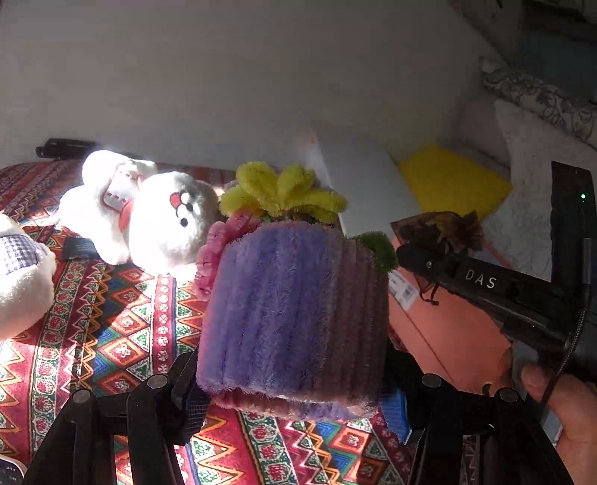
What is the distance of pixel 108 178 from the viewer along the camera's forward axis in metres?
0.266

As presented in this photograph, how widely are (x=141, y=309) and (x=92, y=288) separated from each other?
2.88 inches

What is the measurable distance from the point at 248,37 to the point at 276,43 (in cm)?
8.2

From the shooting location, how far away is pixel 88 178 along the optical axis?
0.839ft

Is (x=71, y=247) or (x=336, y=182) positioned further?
(x=336, y=182)

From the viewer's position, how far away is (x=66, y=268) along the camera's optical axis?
266 mm

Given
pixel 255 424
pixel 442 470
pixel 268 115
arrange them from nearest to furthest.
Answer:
pixel 442 470 → pixel 255 424 → pixel 268 115

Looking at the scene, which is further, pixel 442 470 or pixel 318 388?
pixel 318 388

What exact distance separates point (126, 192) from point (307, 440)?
0.325 metres

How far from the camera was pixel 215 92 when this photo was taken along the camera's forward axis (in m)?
0.654

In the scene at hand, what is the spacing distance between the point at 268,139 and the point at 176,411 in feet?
2.692

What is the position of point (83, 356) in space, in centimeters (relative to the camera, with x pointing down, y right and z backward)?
(10.0, -20.8, -19.6)

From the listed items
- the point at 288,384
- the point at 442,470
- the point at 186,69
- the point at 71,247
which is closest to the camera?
the point at 442,470

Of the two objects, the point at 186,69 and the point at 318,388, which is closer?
the point at 318,388

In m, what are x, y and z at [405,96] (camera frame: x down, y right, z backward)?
(-0.544, 0.372, -0.815)

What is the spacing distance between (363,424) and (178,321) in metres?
0.224

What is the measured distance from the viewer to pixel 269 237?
0.262 feet

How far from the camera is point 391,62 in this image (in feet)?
2.387

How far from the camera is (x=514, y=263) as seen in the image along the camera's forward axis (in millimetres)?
591

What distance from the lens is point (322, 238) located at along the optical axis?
80mm

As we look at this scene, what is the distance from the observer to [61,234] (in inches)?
11.85

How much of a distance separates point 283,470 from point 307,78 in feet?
2.853

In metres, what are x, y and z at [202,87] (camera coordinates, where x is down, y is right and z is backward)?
(-0.448, -0.260, -0.632)
